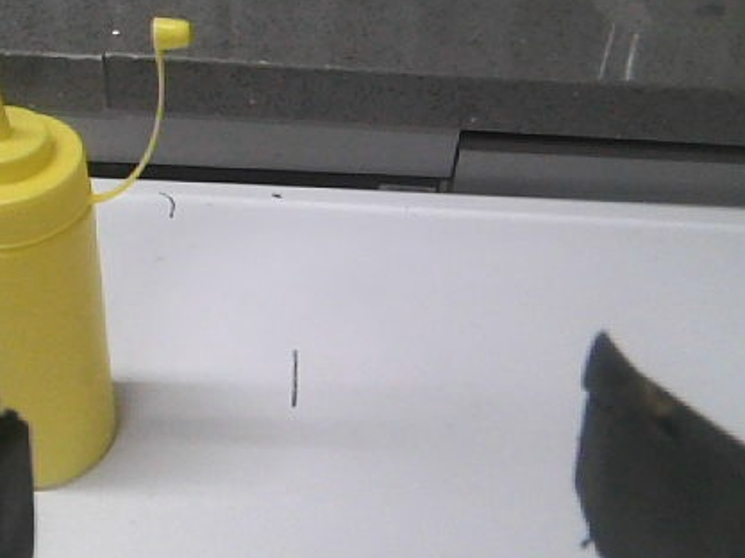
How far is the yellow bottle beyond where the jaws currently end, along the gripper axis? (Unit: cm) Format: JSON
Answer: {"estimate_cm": 18.9}
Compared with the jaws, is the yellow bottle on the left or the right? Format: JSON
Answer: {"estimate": "left"}
